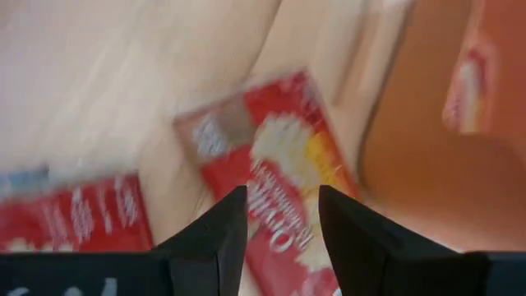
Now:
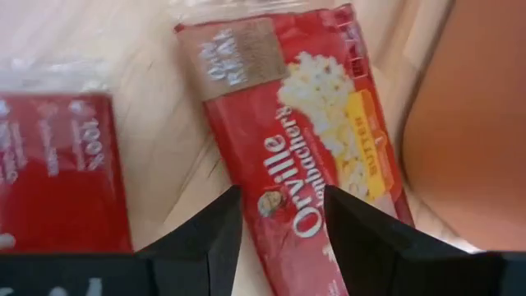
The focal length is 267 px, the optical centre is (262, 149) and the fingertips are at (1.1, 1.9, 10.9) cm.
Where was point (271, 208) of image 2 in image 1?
[253, 232]
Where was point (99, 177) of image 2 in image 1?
[135, 228]
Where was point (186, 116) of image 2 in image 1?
[186, 177]
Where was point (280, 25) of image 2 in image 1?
[248, 103]
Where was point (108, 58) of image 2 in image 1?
[132, 148]
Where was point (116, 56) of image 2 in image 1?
[134, 147]
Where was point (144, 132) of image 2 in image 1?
[159, 193]
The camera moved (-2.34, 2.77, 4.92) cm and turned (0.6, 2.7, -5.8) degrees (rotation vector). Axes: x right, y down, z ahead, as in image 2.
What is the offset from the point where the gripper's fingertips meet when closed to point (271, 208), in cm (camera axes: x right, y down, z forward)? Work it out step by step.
In image 1: (253, 232)
Lens distortion: small
Without the rotation = (253, 232) rotated by (-0.6, -2.7, 5.8) degrees = (232, 233)
Parallax in x = 232 - 271 = -39 px
Pixels from centre = 232 - 262 = -30 px
Depth = (focal length * move right - pixels from centre * move ahead) / parallax = (267 * (-2.34) - (-30) * 4.92) / (-39) = (-624.78 - (-147.6)) / (-39) = -477.18 / (-39) = 12.2 cm
Right of the camera = (x - centre x) * depth / focal length = (271 - 262) * 12.2 / 267 = 0.4 cm
Down from the camera = (y - centre y) * depth / focal length = (208 - 149) * 12.2 / 267 = 2.7 cm
Offset = (right, down, depth) - fingertips = (0.4, 2.7, 12.2) - (1.1, 1.9, 10.9) = (-0.7, 0.8, 1.3) cm
Between the fingers? maybe
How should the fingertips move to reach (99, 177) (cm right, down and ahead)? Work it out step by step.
In image 1: (135, 228)
Lens distortion: small
Without the rotation = (135, 228) rotated by (-0.6, -2.7, 5.8) degrees = (111, 219)
Parallax in y = 219 - 177 = 42 px
Pixels from centre = 219 - 149 = 70 px
Depth = (focal length * move down - pixels from centre * move ahead) / parallax = (267 * 2.77 - 70 * 4.92) / 42 = (739.59 - 344.4) / 42 = 395.19 / 42 = 9.4 cm
Right of the camera = (x - centre x) * depth / focal length = (99 - 262) * 9.4 / 267 = -5.7 cm
Down from the camera = (y - centre y) * depth / focal length = (177 - 149) * 9.4 / 267 = 1.0 cm
Offset = (right, down, depth) - fingertips = (-5.7, 1.0, 9.4) - (1.1, 1.9, 10.9) = (-6.8, -0.9, -1.5) cm
Between the fingers? no
